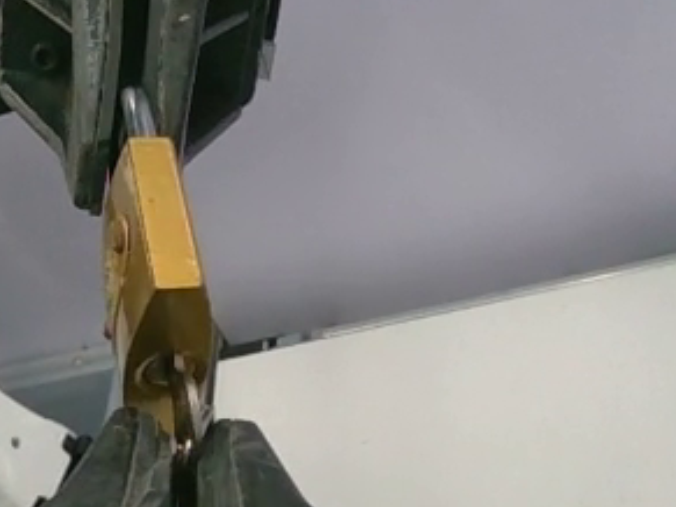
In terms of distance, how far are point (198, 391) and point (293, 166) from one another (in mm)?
658

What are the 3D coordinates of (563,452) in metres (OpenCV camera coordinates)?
(0.147, 0.133, 0.684)

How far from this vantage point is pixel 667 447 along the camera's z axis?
66.5 cm

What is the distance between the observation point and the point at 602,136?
78.6 cm

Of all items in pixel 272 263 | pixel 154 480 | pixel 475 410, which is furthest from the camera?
pixel 272 263

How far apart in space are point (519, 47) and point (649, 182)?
0.163 m

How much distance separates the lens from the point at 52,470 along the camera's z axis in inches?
22.41

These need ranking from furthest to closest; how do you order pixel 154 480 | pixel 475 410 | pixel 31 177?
1. pixel 31 177
2. pixel 475 410
3. pixel 154 480

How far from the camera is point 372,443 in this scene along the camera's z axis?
0.731m

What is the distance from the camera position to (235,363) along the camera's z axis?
83.9 centimetres

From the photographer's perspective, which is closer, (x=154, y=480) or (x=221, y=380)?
(x=154, y=480)

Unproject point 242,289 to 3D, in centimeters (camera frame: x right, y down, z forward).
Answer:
(-8.5, 3.2, 87.1)

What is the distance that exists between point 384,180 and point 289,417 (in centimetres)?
20.0

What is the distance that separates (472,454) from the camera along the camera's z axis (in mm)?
700

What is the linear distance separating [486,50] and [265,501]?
26.28 inches

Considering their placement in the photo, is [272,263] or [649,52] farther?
[272,263]

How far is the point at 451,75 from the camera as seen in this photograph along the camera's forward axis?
0.749 m

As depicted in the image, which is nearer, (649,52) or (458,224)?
(649,52)

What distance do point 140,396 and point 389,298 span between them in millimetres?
741

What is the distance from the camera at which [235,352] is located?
879 mm

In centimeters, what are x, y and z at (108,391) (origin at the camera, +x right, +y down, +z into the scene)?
(-20.2, 12.1, 85.5)

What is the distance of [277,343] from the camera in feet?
2.847

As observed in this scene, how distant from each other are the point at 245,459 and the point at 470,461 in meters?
0.601
